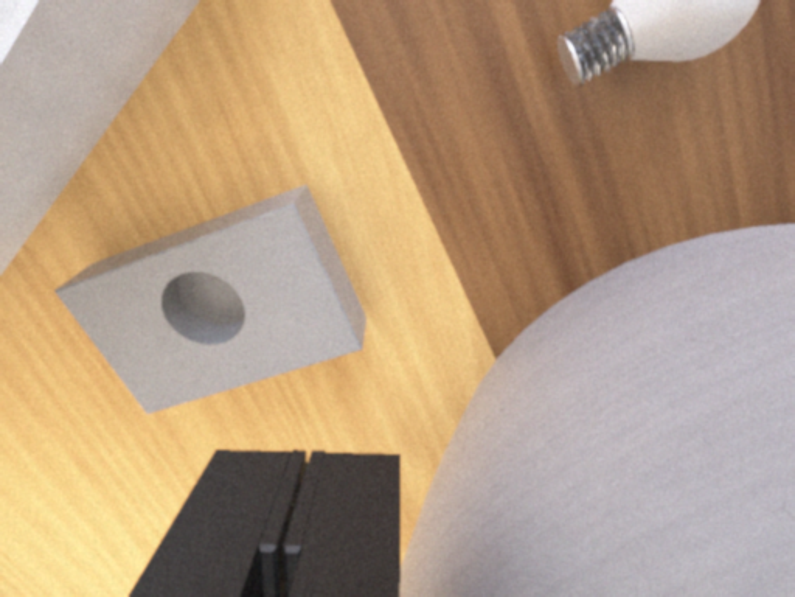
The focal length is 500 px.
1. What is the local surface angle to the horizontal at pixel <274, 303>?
0°
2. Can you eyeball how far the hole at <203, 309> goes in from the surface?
0.4 inches
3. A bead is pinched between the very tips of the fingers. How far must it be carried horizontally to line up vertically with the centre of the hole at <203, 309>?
1.6 inches
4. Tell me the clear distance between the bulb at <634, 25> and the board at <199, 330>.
2.8 inches
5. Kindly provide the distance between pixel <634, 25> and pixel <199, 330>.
5.2 inches
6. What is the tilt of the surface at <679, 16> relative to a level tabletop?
32°
